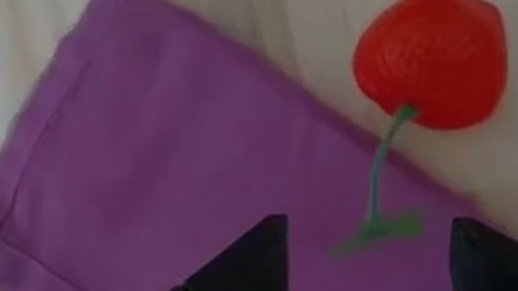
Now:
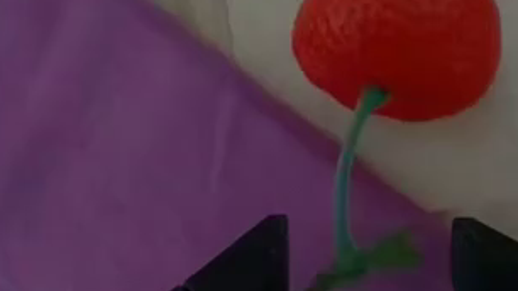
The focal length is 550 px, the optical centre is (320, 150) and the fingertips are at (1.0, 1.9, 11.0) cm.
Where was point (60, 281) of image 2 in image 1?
[170, 260]
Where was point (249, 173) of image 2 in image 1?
[316, 170]
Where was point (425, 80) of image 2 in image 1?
[455, 99]
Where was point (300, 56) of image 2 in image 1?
[358, 77]
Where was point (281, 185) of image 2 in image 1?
[341, 178]
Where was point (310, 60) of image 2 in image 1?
[366, 81]
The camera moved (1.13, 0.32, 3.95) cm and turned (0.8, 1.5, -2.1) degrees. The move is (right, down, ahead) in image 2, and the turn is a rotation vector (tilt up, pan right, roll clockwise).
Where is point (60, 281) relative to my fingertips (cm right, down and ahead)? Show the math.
In image 1: (170, 260)
Lens distortion: small
Without the rotation = (170, 260) rotated by (-0.8, -1.5, 2.1) degrees = (150, 263)
Parallax in x = 150 - 60 = 90 px
Pixels from centre = 150 - 320 = -170 px
Depth = (focal length · move right - pixels from centre · move ahead) / parallax = (550 · 1.13 - (-170) · 3.95) / 90 = (621.5 - (-671.5)) / 90 = 1293 / 90 = 14.4 cm
Right of the camera = (x - centre x) · depth / focal length = (60 - 320) · 14.4 / 550 = -6.8 cm
Down from the camera = (y - centre y) · depth / focal length = (281 - 150) · 14.4 / 550 = 3.4 cm
Offset = (right, down, depth) - fingertips = (-6.8, 3.4, 14.4) - (1.0, 1.9, 11.0) = (-7.8, 1.5, 3.4) cm
Is that point where the fingertips would close? no
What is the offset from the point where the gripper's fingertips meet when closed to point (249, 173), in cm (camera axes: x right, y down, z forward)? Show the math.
In image 1: (316, 170)
Lens distortion: small
Without the rotation = (316, 170) rotated by (-0.8, -1.5, 2.1) degrees = (301, 177)
Parallax in x = 301 - 249 = 52 px
Pixels from centre = 301 - 320 = -19 px
Depth = (focal length · move right - pixels from centre · move ahead) / parallax = (550 · 1.13 - (-19) · 3.95) / 52 = (621.5 - (-75.05)) / 52 = 696.55 / 52 = 13.4 cm
Right of the camera = (x - centre x) · depth / focal length = (249 - 320) · 13.4 / 550 = -1.7 cm
Down from the camera = (y - centre y) · depth / focal length = (173 - 150) · 13.4 / 550 = 0.6 cm
Offset = (right, down, depth) - fingertips = (-1.7, 0.6, 13.4) - (1.0, 1.9, 11.0) = (-2.7, -1.3, 2.4) cm
Is that point where the fingertips would close? no
